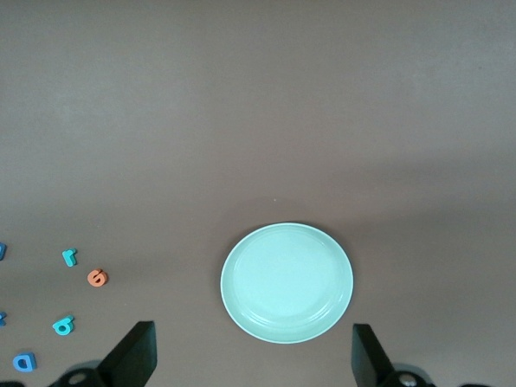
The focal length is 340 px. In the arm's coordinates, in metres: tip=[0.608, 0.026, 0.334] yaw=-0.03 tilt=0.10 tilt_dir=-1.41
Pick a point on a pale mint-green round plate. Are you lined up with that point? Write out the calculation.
Pale mint-green round plate: at (287, 280)
Where the gripper would land: (265, 200)
Gap right in the image ≈ 0.034 m
Gap up in the image ≈ -0.126 m
Image right, in the arm's axes = (cos(yaw), sin(yaw)) = (cos(-0.03), sin(-0.03)) = (1.000, -0.030)
Image up, in the arm's axes = (-sin(yaw), cos(yaw)) = (0.030, 1.000)
Move = gap right · image right + gap up · image up = 0.034 · (1.000, -0.030) + (-0.126) · (0.030, 1.000) = (0.030, -0.127) m
Goal = tip + move = (0.608, 0.026) + (0.030, -0.127) = (0.638, -0.101) m
Length of the move = √(0.030² + (-0.127)²) = 0.130 m
Lined up (within 0.02 m)? 0.130 ≥ 0.02, so no
